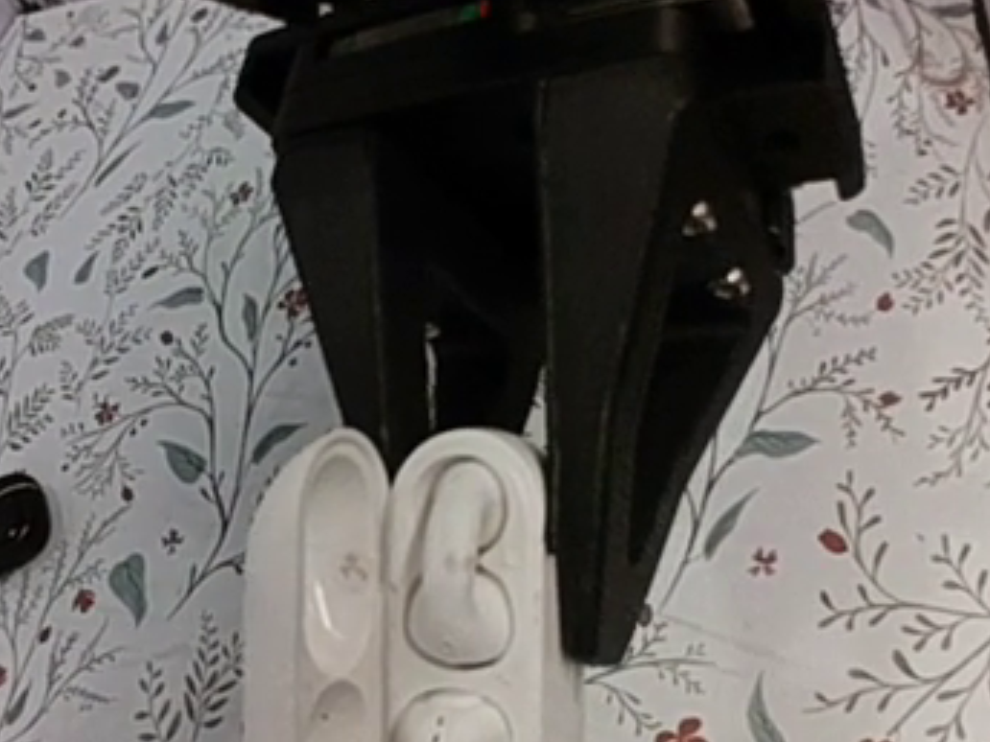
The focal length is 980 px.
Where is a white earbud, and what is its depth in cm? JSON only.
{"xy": [461, 622], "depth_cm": 12.3}
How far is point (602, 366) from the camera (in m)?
0.12
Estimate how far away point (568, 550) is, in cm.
12.6
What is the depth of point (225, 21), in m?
0.62
